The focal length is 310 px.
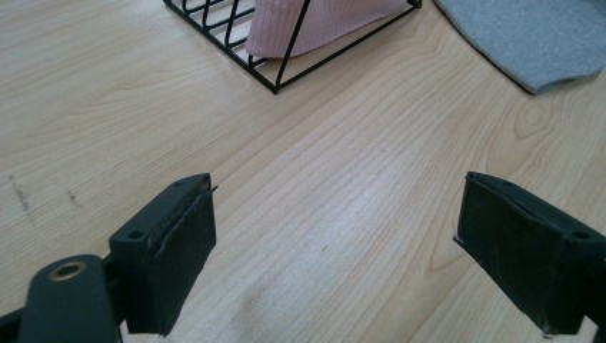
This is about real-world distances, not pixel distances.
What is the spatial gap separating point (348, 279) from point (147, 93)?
0.187 metres

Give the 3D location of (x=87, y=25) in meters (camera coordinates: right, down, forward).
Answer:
(-0.185, -0.126, 0.264)

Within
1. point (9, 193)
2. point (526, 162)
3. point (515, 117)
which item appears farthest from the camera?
point (515, 117)

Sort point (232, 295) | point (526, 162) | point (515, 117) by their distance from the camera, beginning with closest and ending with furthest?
point (232, 295) < point (526, 162) < point (515, 117)

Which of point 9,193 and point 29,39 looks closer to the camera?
point 9,193

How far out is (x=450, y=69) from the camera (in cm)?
25.7

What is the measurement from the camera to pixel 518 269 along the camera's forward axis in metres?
0.074

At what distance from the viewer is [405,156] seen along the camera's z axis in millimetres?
205

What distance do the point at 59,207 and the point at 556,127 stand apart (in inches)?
13.08

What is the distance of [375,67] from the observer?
25.3 cm

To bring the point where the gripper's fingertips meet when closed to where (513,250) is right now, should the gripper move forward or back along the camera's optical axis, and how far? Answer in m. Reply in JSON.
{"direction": "back", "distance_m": 0.039}

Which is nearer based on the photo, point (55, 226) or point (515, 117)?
point (55, 226)

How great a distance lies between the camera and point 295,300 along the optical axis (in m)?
0.153

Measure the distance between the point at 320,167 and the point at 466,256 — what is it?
0.317ft

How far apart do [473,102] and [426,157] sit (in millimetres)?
74

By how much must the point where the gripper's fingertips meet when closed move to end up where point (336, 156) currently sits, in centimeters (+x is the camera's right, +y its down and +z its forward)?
(1.2, -1.7, 8.8)

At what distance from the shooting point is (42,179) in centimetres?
18.1

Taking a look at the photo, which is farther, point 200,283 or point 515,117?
point 515,117

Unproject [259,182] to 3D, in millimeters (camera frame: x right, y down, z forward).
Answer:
(-27, 6, 189)

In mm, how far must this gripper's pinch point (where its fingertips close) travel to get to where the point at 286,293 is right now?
70

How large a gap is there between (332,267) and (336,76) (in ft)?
0.492

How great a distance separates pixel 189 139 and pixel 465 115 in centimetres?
19.8

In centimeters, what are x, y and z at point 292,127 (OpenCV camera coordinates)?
(-0.8, -3.0, 21.3)

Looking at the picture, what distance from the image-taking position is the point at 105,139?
0.199m

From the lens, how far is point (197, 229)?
8.7cm

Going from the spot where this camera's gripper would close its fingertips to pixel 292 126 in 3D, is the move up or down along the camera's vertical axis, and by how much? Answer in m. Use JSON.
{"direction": "up", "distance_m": 0.039}

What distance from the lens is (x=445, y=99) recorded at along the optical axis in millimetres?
237
